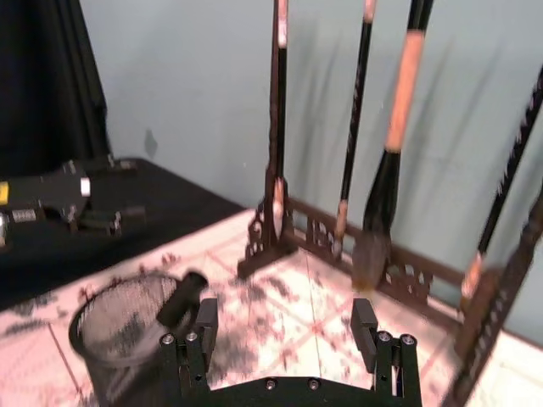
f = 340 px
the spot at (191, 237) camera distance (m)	0.512
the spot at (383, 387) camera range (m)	0.117
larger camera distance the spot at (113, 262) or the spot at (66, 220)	spot at (113, 262)
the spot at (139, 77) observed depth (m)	0.748
